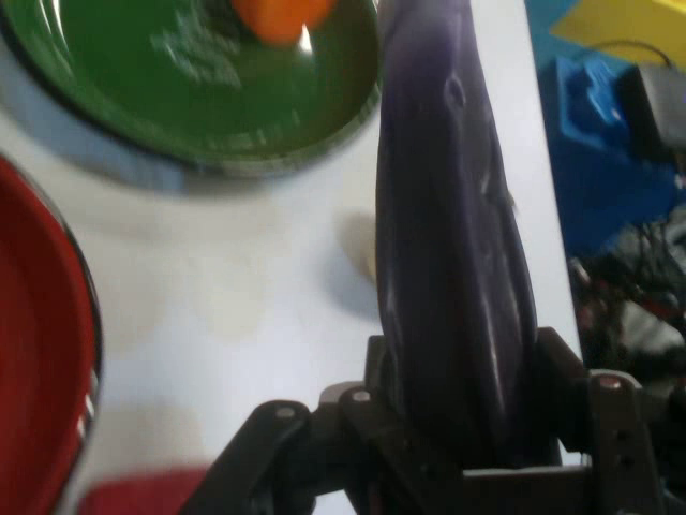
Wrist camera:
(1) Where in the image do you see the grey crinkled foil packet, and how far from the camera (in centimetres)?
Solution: not visible
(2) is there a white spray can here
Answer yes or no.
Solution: no
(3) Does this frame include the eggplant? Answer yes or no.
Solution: yes
